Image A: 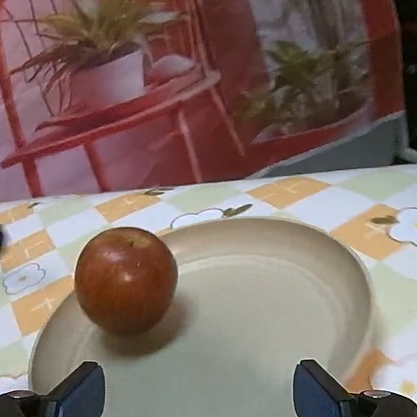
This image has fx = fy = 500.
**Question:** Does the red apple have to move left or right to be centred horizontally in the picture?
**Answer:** right

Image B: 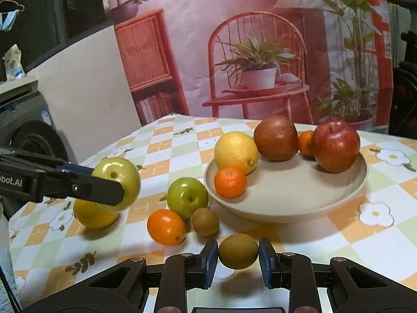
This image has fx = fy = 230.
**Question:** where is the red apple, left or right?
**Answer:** right

